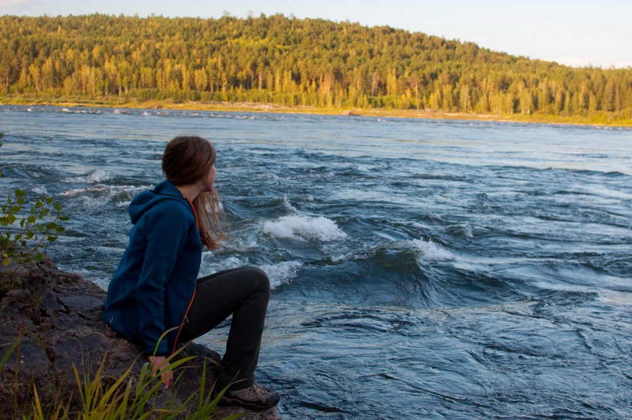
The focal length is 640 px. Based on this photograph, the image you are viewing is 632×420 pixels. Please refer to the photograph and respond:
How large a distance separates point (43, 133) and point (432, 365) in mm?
30006

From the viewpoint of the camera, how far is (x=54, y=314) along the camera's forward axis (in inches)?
148

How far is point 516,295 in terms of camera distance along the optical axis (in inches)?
303

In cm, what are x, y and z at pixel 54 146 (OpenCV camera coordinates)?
(-984, -238, 2397)

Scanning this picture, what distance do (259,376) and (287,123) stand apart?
2420 inches

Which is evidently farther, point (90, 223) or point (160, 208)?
point (90, 223)

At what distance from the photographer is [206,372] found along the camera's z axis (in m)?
3.86

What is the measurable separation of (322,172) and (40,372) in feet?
56.0

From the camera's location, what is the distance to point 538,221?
13273 millimetres

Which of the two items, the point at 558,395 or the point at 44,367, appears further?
the point at 558,395

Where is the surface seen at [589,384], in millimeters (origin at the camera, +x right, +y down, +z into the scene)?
(2119, 1355, 4949)

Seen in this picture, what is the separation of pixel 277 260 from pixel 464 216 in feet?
18.9

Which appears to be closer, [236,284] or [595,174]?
[236,284]

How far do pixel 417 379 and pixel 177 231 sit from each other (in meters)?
2.45

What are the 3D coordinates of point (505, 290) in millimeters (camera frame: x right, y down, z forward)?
(2357, 992, 7922)

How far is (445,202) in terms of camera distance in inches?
601

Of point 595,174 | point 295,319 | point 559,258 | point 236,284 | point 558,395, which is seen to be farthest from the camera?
point 595,174

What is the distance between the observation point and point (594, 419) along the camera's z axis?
14.4ft

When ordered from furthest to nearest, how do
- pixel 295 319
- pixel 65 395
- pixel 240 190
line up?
pixel 240 190 > pixel 295 319 > pixel 65 395

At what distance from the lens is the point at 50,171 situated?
54.1ft

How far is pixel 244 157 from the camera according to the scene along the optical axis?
2388cm

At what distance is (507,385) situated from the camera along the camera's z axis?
4.83 meters

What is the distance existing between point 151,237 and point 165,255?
0.12 meters
